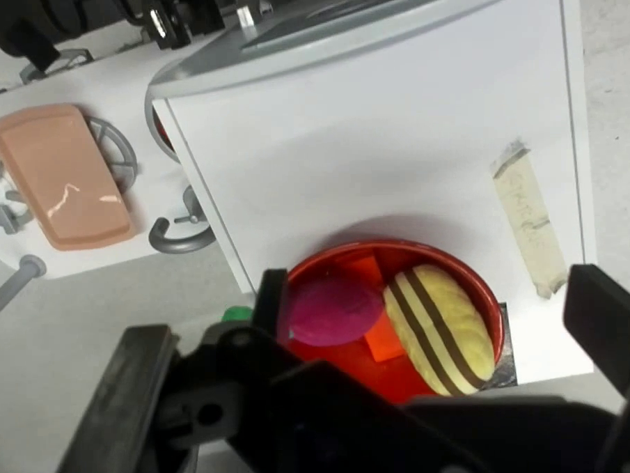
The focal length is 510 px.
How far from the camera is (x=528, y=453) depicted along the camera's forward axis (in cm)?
7.9

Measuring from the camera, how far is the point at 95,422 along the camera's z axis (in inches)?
3.43

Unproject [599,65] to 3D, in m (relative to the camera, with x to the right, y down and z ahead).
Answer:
(0.579, -0.349, 1.012)

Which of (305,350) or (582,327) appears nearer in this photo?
(582,327)

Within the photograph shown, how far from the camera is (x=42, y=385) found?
5.547ft

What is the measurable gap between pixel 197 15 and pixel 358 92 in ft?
0.763

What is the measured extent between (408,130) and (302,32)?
8.6 centimetres

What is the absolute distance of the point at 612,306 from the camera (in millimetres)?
127

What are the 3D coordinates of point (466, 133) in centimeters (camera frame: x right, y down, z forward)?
(9.4, -6.4, 31.1)

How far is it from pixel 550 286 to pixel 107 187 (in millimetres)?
642

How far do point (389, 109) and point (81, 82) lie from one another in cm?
57.2

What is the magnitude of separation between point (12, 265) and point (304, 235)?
2.420ft

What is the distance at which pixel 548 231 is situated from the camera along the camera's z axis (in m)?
0.338

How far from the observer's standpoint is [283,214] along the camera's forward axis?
35.6 centimetres

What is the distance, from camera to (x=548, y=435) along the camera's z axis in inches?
3.25

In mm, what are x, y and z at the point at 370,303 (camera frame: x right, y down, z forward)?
(37, 44, 332)

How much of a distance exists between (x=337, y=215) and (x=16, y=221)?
2.288ft

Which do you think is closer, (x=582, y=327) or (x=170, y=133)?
(x=582, y=327)

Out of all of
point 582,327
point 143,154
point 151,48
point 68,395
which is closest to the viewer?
point 582,327

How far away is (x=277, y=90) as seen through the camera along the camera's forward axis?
312 millimetres

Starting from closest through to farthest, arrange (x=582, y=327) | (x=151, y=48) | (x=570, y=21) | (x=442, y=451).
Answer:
(x=442, y=451), (x=582, y=327), (x=570, y=21), (x=151, y=48)

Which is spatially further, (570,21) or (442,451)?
(570,21)

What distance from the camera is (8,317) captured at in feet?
5.152
